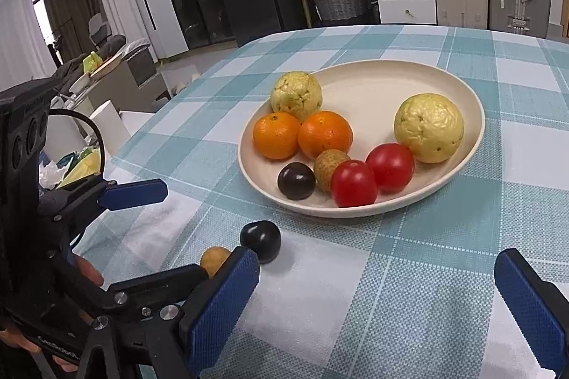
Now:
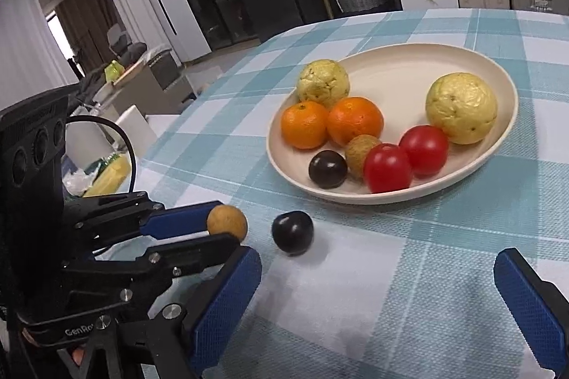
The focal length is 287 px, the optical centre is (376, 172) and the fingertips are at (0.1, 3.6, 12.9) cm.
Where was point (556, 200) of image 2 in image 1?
[517, 220]
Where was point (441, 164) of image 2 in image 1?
[406, 182]
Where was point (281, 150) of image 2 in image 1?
[252, 159]
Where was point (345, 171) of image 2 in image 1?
[313, 184]
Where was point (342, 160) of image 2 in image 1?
[311, 173]
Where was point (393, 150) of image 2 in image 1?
[360, 166]
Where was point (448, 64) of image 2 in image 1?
[419, 83]
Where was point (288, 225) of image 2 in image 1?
[257, 234]
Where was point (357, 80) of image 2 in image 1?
[329, 93]
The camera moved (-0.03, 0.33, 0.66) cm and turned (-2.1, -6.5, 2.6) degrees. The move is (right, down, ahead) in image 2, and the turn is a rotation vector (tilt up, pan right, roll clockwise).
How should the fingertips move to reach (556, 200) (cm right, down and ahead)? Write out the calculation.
In image 1: (517, 220)
Lens distortion: too large to triangulate
Depth by eye ~ 15.4 cm
Right of the camera ~ 11.2 cm
Down from the camera ~ 1.8 cm
Offset = (right, down, depth) - fingertips = (11.2, 1.8, 15.4) - (0.1, 3.6, 12.9) = (11.1, -1.8, 2.5) cm
Between the fingers? no
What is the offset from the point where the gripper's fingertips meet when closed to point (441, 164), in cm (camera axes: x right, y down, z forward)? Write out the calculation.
In image 1: (406, 182)
Lens distortion: small
Corrected for the turn = (406, 182) rotated by (2.1, 6.5, -2.6) degrees = (440, 169)
Disparity in y = 169 - 164 = 5 px, too small to triangulate
Depth by eye ~ 17.7 cm
Right of the camera = (x - centre x) * depth / focal length = (441 - 376) * 17.7 / 287 = 4.0 cm
Down from the camera = (y - centre y) * depth / focal length = (164 - 172) * 17.7 / 287 = -0.5 cm
Offset = (right, down, depth) - fingertips = (4.0, -0.5, 17.7) - (0.1, 3.6, 12.9) = (3.9, -4.1, 4.8) cm
Between the fingers? no
